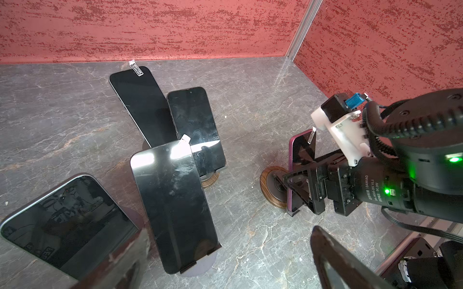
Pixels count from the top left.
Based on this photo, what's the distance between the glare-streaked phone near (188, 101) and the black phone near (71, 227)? 211 mm.
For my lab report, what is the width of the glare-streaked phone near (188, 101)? 69 mm.
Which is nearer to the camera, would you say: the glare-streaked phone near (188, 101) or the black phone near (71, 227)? The black phone.
